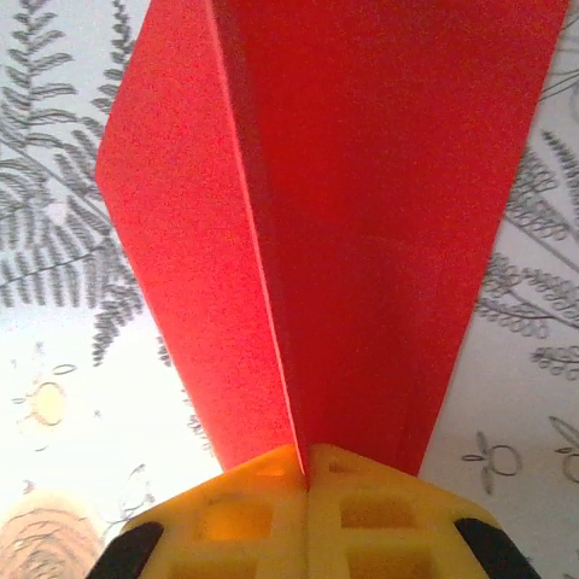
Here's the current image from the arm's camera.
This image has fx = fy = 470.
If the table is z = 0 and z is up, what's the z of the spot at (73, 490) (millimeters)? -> 0 millimeters
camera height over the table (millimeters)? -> 99 millimeters
